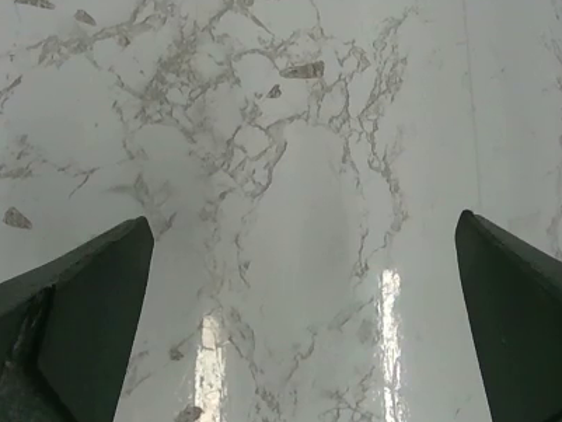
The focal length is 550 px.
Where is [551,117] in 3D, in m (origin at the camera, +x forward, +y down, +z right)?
(0.348, -0.062, 0.178)

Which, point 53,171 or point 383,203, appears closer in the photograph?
point 53,171

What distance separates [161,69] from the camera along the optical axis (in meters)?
0.246

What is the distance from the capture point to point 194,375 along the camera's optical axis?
0.779ft

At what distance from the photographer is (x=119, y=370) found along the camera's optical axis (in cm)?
12.7

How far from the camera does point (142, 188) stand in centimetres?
23.7

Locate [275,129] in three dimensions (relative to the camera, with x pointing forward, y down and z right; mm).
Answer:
(266, -40, -3)

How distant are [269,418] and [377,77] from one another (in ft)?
0.588

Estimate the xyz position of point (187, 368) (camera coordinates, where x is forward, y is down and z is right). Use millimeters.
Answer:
(237, 65, -39)

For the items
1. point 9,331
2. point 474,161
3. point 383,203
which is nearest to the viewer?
point 9,331

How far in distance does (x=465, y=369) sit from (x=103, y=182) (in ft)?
0.679

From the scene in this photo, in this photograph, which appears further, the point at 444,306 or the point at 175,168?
the point at 444,306

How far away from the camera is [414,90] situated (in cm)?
30.4

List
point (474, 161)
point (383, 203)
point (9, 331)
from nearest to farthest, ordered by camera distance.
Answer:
point (9, 331), point (383, 203), point (474, 161)

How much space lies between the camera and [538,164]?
1.107ft

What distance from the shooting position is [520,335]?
10.6 cm

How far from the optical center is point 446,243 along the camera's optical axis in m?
0.298

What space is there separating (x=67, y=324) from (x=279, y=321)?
161 millimetres

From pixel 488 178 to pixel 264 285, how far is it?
15.4cm

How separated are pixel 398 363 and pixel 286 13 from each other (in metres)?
0.186

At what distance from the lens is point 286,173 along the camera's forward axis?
26.6cm

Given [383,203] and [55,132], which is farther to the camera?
[383,203]

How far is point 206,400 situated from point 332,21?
0.643ft
